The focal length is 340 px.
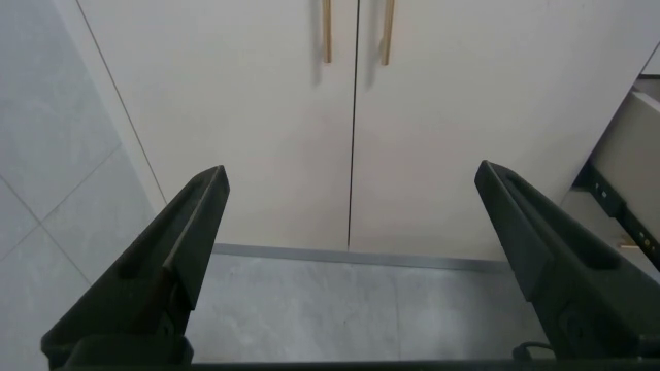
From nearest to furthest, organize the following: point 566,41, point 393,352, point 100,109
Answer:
point 566,41
point 100,109
point 393,352

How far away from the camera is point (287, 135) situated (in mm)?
574

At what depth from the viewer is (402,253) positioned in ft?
2.45

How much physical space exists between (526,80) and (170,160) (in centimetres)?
62.0

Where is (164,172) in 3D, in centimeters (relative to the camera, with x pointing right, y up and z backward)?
(-32.5, 4.0, -66.1)

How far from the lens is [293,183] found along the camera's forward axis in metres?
0.65

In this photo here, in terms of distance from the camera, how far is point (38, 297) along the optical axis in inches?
19.05

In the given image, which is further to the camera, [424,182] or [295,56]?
[424,182]

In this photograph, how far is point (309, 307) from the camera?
0.78 m

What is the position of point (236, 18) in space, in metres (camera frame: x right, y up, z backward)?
(-0.126, 0.243, -0.456)

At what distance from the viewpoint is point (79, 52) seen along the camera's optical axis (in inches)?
20.24

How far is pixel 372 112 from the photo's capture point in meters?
0.53

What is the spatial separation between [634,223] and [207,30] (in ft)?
2.18

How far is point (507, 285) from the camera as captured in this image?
31.79 inches

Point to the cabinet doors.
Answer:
(258,113)

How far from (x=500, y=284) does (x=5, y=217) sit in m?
0.95

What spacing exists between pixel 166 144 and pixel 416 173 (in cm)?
46.3
